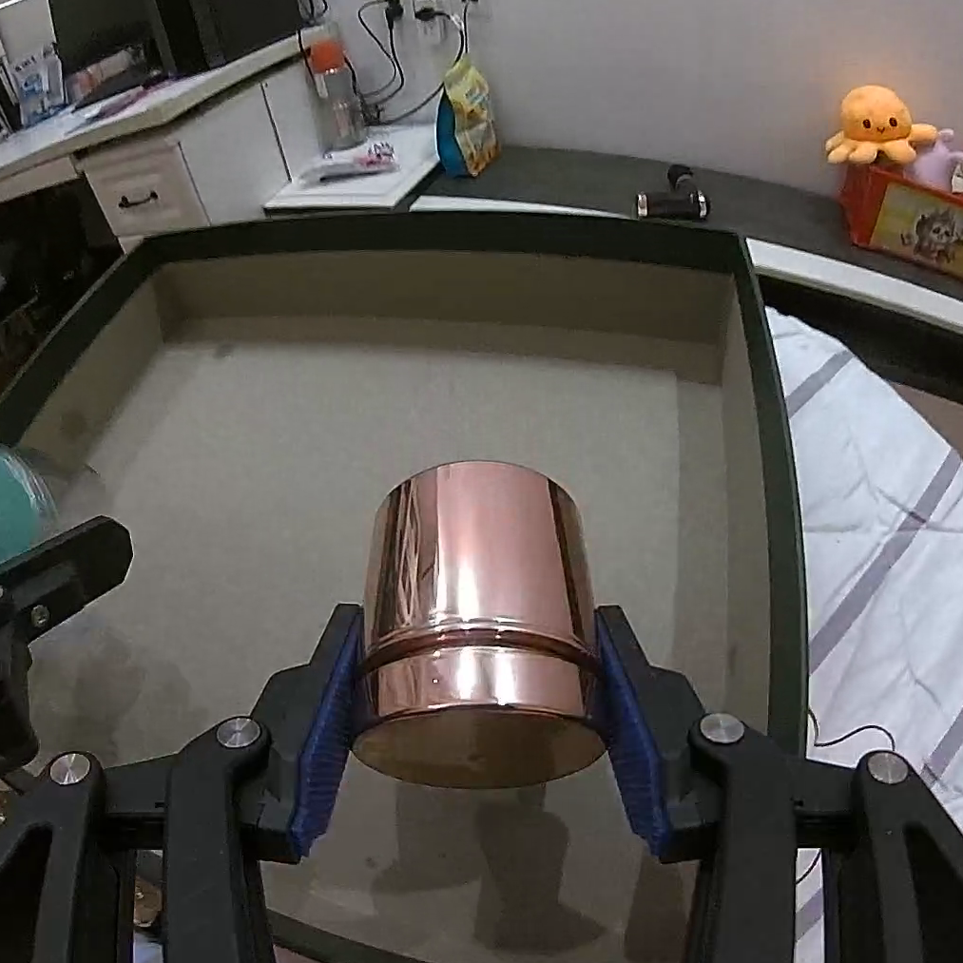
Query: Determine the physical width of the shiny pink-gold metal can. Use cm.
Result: I'd put it at 4 cm.
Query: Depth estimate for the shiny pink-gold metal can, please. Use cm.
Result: The shiny pink-gold metal can sits about 9 cm away.
